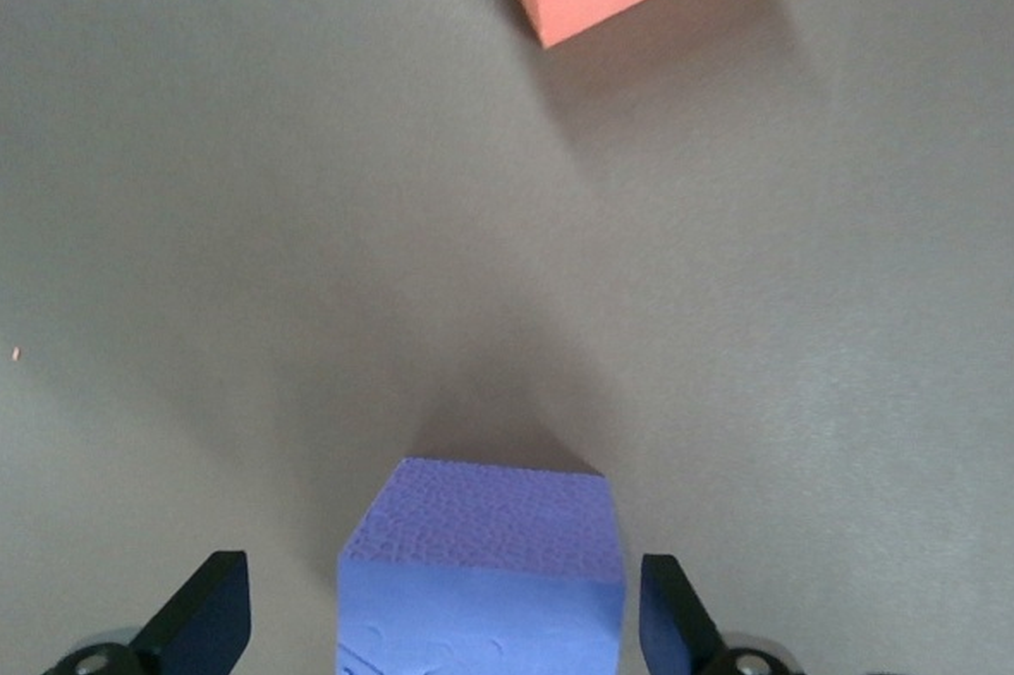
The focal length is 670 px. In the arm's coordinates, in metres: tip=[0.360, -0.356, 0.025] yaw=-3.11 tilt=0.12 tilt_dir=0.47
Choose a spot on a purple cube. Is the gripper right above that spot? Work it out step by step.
Purple cube: at (482, 608)
Going straight down, the gripper lands at: (444, 592)
Error right in the picture ≈ 0.012 m
Error up in the picture ≈ 0.013 m, ignoring height (the point only appears below the landing spot because of the viewpoint)
Picture right, in the arm's axes = (cos(yaw), sin(yaw)) = (cos(-3.11), sin(-3.11)) = (-1.000, -0.032)
Picture up, in the arm's axes = (-sin(yaw), cos(yaw)) = (0.032, -1.000)
Move = error right × picture right + error up × picture up = 0.012 × (-1.000, -0.032) + 0.013 × (0.032, -1.000) = (-0.012, -0.013) m
New position = tip + move = (0.360, -0.356) + (-0.012, -0.013) = (0.348, -0.369) m
Distance to move = √((-0.012)² + (-0.013)²) = 0.018 m
Lined up (within 0.02 m)? 0.018 < 0.02, so yes
